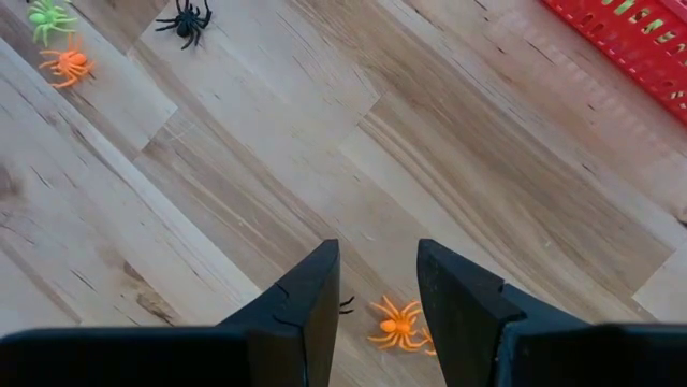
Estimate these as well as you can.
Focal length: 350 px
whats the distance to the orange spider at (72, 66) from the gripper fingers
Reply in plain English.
9.1 in, roughly.
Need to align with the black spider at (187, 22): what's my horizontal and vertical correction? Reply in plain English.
Shift 4.3 in to the left and 3.1 in up.
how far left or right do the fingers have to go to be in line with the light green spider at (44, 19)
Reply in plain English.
Should be 8.0 in to the left.
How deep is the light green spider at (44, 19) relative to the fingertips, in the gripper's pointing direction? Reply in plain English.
Close to 5.7 in.
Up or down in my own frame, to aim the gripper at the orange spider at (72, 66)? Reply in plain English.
For pointing at the orange spider at (72, 66), the required vertical shift in the gripper's own frame is up.
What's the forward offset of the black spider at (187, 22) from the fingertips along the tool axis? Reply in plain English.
Around 5.4 in forward.
